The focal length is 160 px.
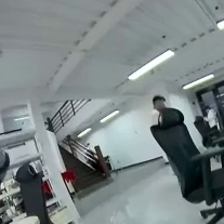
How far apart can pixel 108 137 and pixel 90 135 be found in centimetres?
86.8

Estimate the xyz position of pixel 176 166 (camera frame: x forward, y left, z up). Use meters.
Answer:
(1.048, -0.422, -0.370)

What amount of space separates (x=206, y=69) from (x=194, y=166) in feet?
15.147

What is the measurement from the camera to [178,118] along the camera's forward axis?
1.341m

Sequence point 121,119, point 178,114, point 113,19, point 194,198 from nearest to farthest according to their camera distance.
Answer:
point 194,198 < point 178,114 < point 113,19 < point 121,119

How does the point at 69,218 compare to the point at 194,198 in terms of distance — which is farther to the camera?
the point at 69,218

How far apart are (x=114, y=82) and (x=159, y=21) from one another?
7.904 ft

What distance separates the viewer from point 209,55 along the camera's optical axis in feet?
13.607

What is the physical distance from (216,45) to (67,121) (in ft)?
17.827

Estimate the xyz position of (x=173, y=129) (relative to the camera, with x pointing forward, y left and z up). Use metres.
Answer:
(1.287, -0.480, -0.129)

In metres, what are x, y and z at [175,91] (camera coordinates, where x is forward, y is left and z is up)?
(5.122, -1.922, 0.720)

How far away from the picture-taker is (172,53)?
312.2 cm

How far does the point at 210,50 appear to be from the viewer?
3842mm

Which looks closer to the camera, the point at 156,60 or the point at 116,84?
the point at 156,60

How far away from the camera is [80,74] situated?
4.146 meters

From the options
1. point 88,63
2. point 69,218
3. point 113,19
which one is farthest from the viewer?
point 88,63

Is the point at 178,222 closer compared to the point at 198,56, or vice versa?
the point at 178,222

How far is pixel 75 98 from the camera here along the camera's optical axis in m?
4.585

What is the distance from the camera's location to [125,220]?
2.168 m

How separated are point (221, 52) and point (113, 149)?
4.689 meters

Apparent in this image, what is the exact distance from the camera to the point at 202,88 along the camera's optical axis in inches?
194.00

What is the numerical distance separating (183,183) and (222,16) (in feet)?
10.578

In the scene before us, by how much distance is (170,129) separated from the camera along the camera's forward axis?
126.8 centimetres
